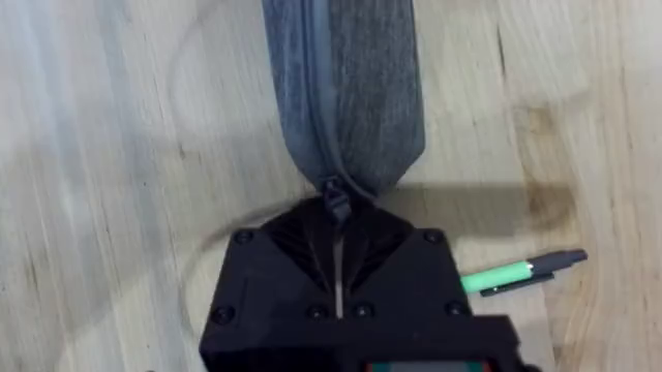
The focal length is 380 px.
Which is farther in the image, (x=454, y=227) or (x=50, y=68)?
(x=50, y=68)

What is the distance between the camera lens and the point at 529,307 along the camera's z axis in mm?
233

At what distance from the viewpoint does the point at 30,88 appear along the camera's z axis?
0.847ft

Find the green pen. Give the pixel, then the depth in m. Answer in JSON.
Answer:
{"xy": [513, 271], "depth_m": 0.225}

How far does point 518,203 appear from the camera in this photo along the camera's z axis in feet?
0.76

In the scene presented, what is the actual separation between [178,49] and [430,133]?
0.17 meters

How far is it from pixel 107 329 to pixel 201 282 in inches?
3.04

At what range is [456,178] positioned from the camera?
0.23 m

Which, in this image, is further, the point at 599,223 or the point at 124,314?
the point at 124,314

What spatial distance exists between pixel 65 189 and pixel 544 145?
31.4 cm

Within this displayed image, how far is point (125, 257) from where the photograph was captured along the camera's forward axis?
0.846 feet

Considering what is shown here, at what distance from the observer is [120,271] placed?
25.9cm

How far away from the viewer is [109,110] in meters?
0.25

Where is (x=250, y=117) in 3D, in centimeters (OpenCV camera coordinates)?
(-5.5, -4.1, 24.4)

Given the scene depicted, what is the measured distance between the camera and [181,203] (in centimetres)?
25.2

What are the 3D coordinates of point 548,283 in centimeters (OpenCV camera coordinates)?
(13.0, 6.3, 23.1)

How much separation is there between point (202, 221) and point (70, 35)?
15.3cm
